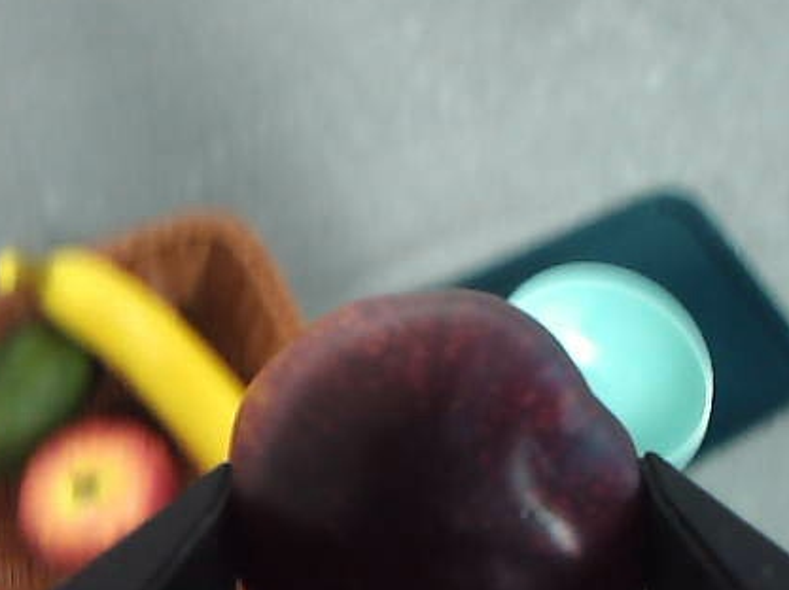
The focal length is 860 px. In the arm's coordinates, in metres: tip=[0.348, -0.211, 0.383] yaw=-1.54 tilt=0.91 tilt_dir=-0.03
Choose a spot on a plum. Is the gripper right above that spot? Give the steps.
Plum: pixel (434, 581)
Where the gripper would land: (450, 483)
Gap right in the image ≈ -0.004 m
Gap up in the image ≈ -0.018 m
Image right, in the arm's axes = (cos(yaw), sin(yaw)) = (cos(-1.54), sin(-1.54)) = (0.031, -1.000)
Image up, in the arm's axes = (-sin(yaw), cos(yaw)) = (1.000, 0.031)
Move = gap right × image right + gap up × image up = -0.004 × (0.031, -1.000) + (-0.018) × (1.000, 0.031) = (-0.018, 0.003) m
Goal = tip + move = (0.348, -0.211) + (-0.018, 0.003) = (0.330, -0.208) m
Length of the move = √((-0.018)² + 0.003²) = 0.018 m
Lined up (within 0.02 m)? 0.018 < 0.02, so yes
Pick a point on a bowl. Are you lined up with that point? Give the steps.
Bowl: pixel (627, 350)
Where the gripper would land: (450, 483)
Gap right in the image ≈ 0.126 m
Gap up in the image ≈ 0.183 m
Image right, in the arm's axes = (cos(yaw), sin(yaw)) = (cos(-1.54), sin(-1.54)) = (0.031, -1.000)
Image up, in the arm's axes = (-sin(yaw), cos(yaw)) = (1.000, 0.031)
Move = gap right × image right + gap up × image up = 0.126 × (0.031, -1.000) + 0.183 × (1.000, 0.031) = (0.187, -0.120) m
Goal = tip + move = (0.348, -0.211) + (0.187, -0.120) = (0.535, -0.331) m
Length of the move = √(0.187² + (-0.120)²) = 0.222 m
Lined up (within 0.02 m)? 0.222 ≥ 0.02, so no
